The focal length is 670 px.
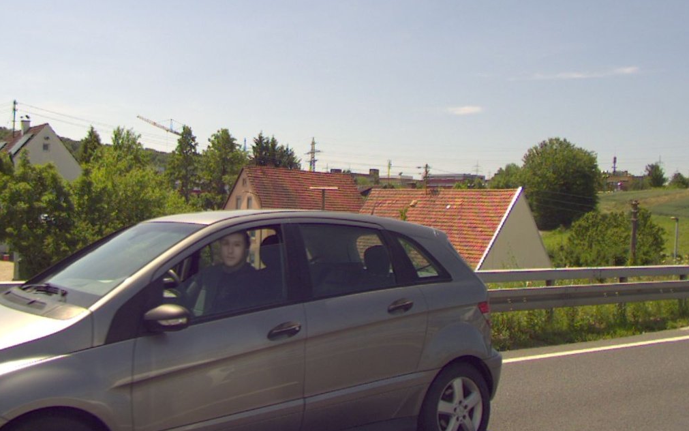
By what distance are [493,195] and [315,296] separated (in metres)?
49.0

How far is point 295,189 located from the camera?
70.6 metres

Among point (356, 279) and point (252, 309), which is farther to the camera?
point (356, 279)

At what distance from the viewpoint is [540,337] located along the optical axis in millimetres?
5278

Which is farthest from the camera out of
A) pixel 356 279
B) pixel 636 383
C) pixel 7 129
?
pixel 7 129

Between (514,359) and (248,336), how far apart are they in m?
2.23

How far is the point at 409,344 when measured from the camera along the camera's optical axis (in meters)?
4.41

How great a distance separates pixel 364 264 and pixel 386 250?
295 mm

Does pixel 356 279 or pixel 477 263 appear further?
pixel 477 263

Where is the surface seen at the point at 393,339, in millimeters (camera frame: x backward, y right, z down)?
(-4250, 290, 739)

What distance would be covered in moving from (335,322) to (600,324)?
801 centimetres

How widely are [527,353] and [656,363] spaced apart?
3951mm

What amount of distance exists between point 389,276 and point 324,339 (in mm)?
1032

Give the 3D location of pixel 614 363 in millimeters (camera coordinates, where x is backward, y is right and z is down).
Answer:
(-8125, 2975, 1606)

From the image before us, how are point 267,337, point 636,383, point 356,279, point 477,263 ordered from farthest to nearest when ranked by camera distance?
point 636,383, point 477,263, point 356,279, point 267,337

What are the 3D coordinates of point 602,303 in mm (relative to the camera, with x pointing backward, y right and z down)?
(-11924, 4164, 1398)

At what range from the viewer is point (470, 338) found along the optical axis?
472 centimetres

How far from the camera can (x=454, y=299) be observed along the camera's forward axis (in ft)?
15.4

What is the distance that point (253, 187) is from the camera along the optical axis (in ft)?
218

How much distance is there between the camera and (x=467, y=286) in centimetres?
491

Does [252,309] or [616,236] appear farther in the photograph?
[616,236]

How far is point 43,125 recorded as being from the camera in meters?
44.3

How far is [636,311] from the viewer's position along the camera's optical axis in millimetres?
12215
